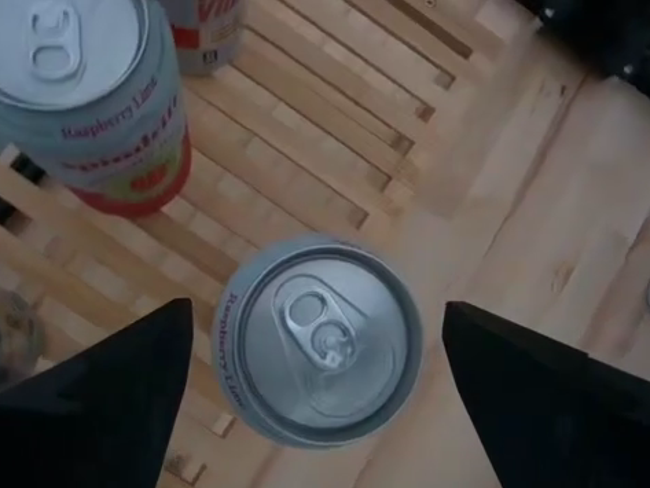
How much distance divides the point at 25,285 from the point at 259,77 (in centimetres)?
16.8

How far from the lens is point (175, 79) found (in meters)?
0.145

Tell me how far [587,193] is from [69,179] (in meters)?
0.512

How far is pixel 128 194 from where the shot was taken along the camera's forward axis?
0.604ft

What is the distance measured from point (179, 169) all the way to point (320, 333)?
4.97 inches

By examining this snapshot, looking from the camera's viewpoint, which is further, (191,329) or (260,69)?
(260,69)

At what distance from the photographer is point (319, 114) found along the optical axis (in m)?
0.262

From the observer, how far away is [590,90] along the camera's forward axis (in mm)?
524

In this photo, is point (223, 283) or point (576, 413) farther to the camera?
point (223, 283)

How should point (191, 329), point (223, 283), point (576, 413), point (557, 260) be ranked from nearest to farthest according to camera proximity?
point (576, 413), point (191, 329), point (223, 283), point (557, 260)

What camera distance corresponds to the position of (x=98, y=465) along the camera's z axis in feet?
0.196

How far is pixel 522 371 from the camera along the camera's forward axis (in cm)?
8.1

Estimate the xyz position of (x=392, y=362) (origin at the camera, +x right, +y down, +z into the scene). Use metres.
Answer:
(0.018, 0.031, 0.120)

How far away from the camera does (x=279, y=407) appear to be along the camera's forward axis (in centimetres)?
11.2

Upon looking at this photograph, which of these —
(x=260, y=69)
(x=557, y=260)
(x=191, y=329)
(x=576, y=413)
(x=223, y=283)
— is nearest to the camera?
(x=576, y=413)

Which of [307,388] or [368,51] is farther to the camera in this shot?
[368,51]

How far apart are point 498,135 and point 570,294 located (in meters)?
0.182

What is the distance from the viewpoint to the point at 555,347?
3.27 inches

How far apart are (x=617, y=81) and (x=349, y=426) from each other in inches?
22.80

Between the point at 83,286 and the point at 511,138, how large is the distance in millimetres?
443

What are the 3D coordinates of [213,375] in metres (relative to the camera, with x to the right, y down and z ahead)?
(-0.058, 0.068, 0.225)

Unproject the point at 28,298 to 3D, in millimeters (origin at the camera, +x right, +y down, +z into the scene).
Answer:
(-147, 27, 207)

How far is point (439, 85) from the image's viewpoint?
285 millimetres
